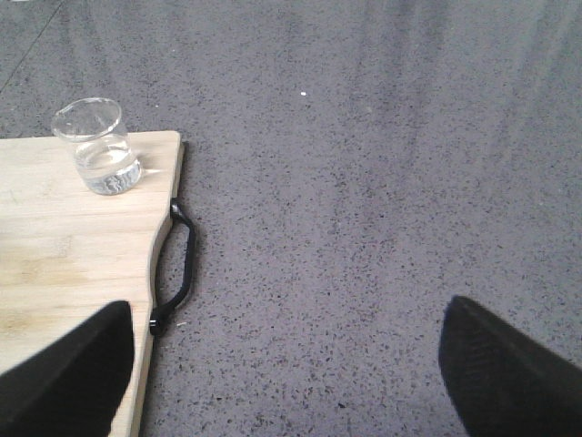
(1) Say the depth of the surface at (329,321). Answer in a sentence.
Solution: It's 298 mm away.
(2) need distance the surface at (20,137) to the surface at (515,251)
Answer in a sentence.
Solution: I get 450 mm.
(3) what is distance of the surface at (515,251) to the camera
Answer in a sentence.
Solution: It's 334 mm away.
